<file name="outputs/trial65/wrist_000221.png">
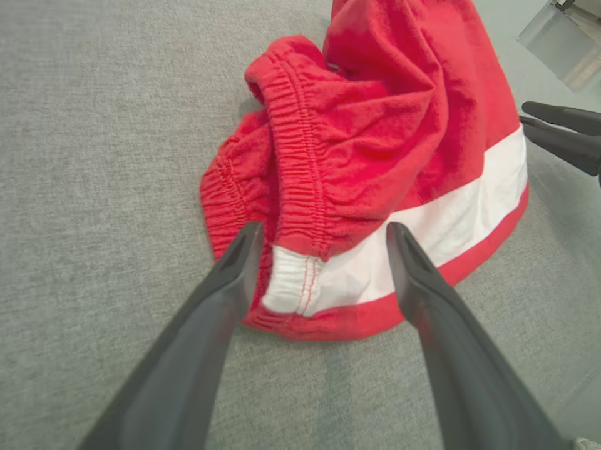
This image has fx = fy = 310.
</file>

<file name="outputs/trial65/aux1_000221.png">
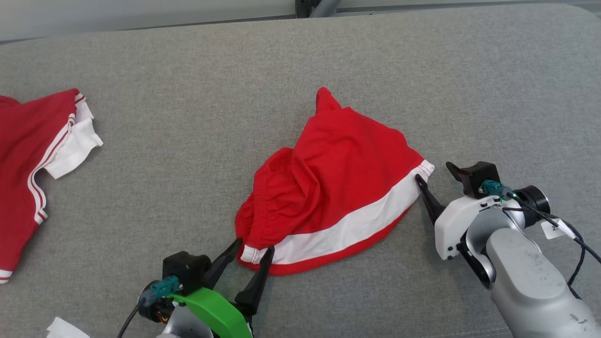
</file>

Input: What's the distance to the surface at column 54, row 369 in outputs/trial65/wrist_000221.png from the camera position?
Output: 93 mm.
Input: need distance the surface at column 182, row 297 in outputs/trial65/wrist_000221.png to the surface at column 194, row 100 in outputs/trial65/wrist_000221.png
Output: 100 mm.
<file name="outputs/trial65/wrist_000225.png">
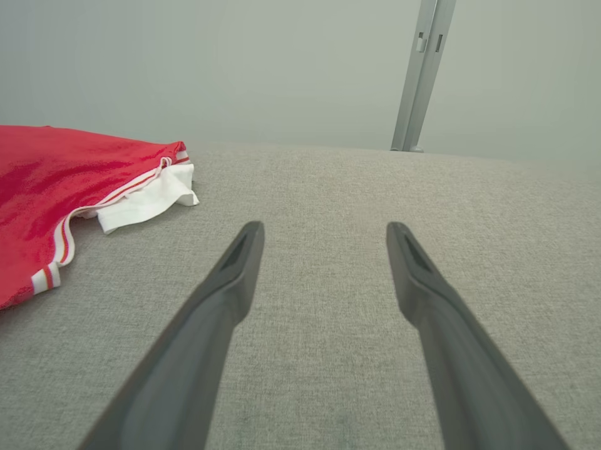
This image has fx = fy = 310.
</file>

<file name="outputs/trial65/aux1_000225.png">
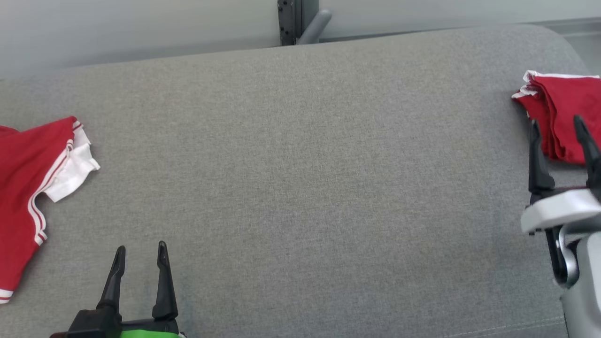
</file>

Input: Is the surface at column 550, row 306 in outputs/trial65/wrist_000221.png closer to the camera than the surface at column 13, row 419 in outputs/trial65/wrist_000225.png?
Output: No.
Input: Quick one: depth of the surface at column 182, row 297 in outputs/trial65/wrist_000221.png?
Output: 113 mm.
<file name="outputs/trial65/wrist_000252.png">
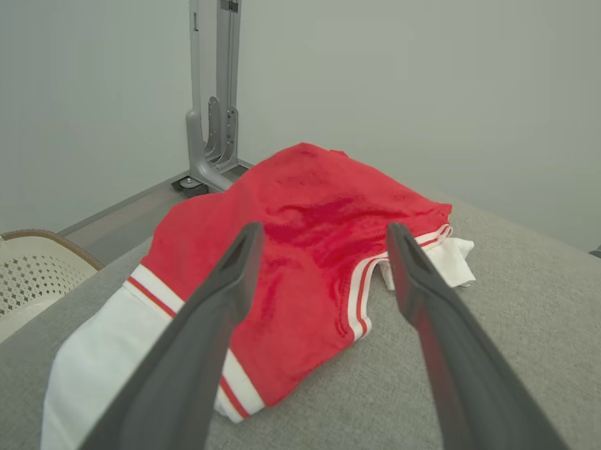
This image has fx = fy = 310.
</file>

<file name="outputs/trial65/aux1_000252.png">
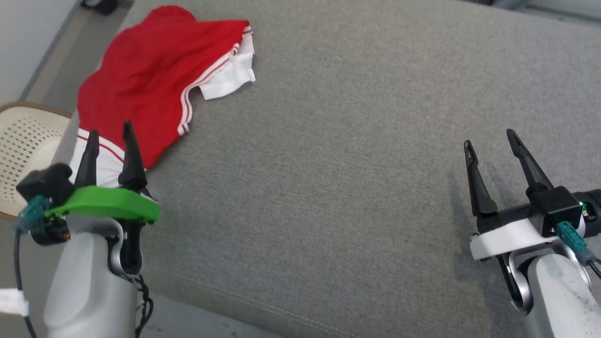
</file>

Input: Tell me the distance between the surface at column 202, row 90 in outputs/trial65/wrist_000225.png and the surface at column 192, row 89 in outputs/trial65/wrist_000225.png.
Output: 23 mm.
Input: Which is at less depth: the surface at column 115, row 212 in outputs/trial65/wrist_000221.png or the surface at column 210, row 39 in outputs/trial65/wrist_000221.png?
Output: The surface at column 115, row 212 in outputs/trial65/wrist_000221.png.
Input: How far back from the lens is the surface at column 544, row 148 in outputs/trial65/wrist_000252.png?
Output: 473 mm.
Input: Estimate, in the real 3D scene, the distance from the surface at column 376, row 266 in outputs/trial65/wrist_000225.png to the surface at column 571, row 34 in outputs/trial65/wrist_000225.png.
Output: 663 mm.
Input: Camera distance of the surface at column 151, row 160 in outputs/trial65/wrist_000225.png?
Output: 292 mm.
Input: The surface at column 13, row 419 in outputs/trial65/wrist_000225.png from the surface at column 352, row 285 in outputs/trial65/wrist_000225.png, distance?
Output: 197 mm.
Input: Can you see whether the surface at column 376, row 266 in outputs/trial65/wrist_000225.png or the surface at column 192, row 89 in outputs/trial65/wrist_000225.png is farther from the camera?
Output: The surface at column 192, row 89 in outputs/trial65/wrist_000225.png.
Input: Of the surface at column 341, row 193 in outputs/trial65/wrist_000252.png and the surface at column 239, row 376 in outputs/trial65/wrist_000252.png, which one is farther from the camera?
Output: The surface at column 341, row 193 in outputs/trial65/wrist_000252.png.
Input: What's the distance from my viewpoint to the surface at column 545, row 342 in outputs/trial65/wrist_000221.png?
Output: 171 mm.
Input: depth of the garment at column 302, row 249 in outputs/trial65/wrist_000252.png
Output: 241 mm.
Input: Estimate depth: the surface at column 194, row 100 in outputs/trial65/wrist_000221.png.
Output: 155 mm.
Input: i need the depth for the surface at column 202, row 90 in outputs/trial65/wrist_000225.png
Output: 673 mm.
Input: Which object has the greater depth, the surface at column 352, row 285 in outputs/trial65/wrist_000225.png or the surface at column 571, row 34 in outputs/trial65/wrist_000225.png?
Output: The surface at column 571, row 34 in outputs/trial65/wrist_000225.png.
